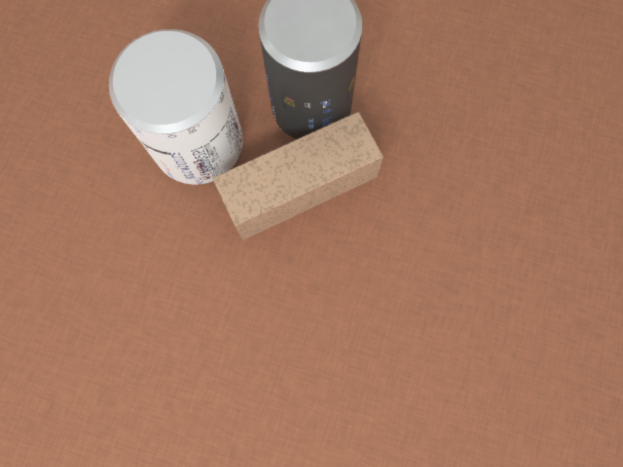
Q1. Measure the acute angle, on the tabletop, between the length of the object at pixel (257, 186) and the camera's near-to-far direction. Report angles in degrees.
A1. 66

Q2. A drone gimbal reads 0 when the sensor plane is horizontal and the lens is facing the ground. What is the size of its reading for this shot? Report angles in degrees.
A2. 13

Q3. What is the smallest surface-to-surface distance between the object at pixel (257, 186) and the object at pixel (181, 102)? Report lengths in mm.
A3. 14

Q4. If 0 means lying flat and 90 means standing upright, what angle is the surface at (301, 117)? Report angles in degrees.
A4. 90

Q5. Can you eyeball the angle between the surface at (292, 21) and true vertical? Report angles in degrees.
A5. 90

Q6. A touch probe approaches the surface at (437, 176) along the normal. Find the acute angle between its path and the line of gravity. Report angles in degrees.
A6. 0

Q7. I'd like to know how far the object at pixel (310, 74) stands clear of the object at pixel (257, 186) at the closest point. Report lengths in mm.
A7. 6

